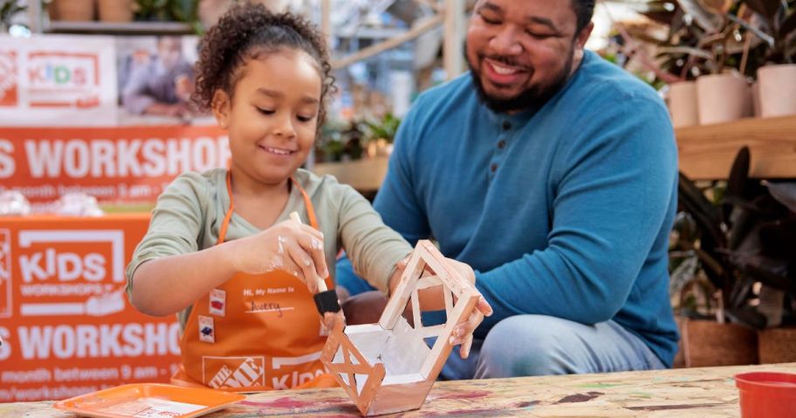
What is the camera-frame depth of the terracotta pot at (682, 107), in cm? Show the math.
Opposite edges: (680, 81), (684, 127)
Physical size parallel to the image plane: about 16.8 cm
Size in the image = sqrt((684 - 680)^2 + (127 - 81)^2) = 46 px
Focal length: about 860 px
Depth = focal length * physical size / size in the image = 860 * 16.8 / 46 = 314.1 cm
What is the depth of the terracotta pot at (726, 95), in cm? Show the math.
Opposite edges: (696, 99), (751, 99)
Physical size parallel to the image plane: about 18.6 cm
Size in the image = 751 - 696 = 55 px
Depth = focal length * physical size / size in the image = 860 * 18.6 / 55 = 290.8 cm
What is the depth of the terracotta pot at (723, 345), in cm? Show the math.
Opposite edges: (680, 342), (757, 341)
Physical size parallel to the image plane: about 26.8 cm
Size in the image = sqrt((757 - 680)^2 + (342 - 341)^2) = 77 px
Depth = focal length * physical size / size in the image = 860 * 26.8 / 77 = 299.3 cm
